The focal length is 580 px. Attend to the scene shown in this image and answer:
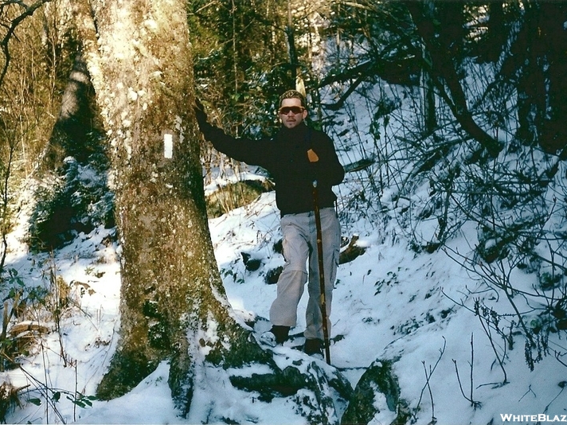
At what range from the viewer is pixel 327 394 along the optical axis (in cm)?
386

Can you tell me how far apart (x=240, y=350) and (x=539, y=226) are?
7.84ft

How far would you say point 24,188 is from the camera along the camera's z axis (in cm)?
1066

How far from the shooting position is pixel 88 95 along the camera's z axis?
11.1m

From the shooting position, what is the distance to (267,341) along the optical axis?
4356 millimetres

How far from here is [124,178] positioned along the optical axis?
152 inches

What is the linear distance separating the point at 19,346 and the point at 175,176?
3026 mm

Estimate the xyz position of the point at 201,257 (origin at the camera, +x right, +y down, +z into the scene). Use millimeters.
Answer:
(-567, 310, 3977)

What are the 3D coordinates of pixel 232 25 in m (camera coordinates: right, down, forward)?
(-0.83, -3.05, 9.39)

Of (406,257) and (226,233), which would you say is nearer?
(406,257)

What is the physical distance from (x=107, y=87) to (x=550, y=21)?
3446mm

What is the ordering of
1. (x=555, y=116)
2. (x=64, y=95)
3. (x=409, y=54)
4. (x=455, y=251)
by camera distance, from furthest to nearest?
1. (x=64, y=95)
2. (x=409, y=54)
3. (x=455, y=251)
4. (x=555, y=116)

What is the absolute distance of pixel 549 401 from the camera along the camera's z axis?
3057 millimetres

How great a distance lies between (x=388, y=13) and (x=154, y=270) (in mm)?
4618

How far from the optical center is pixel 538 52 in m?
4.68

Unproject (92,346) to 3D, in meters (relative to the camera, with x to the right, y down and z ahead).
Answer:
(-1.94, 1.37, 5.89)

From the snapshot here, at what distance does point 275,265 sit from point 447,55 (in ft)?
11.2

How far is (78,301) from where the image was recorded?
24.8 feet

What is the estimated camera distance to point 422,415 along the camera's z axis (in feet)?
11.2

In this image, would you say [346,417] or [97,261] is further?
[97,261]

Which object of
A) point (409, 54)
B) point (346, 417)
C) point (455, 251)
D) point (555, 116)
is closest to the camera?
point (346, 417)

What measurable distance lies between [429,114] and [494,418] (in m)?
4.29

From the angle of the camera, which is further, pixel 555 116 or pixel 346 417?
pixel 555 116
